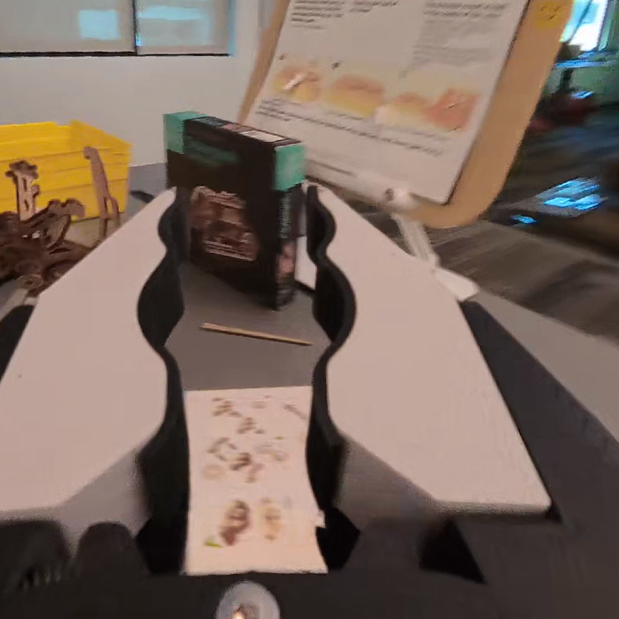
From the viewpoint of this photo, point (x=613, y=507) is 0.071 m away.
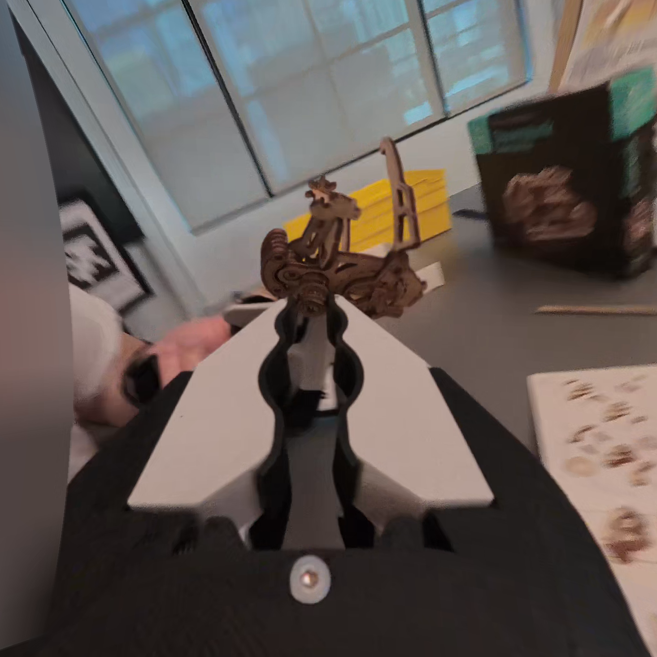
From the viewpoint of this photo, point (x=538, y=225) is 0.417 m away.
